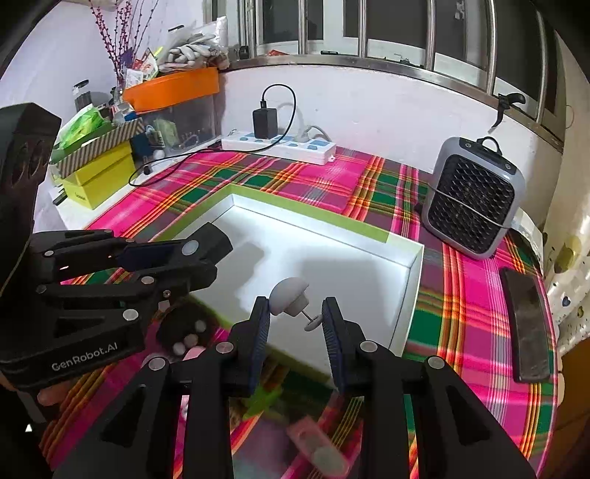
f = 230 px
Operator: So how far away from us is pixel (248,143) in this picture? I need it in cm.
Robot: Pixel (248,143) has a depth from the camera of 44.5 cm.
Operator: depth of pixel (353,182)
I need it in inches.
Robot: The estimated depth of pixel (353,182) from the camera is 14.0 in.
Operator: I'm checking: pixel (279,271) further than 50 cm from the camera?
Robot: Nope
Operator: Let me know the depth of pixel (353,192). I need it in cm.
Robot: The distance between the lens and pixel (353,192) is 33.2 cm.
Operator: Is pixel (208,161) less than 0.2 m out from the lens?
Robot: Nope
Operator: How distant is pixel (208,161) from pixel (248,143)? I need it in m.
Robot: The real-world distance between pixel (248,143) and pixel (208,161) is approximately 0.093 m.
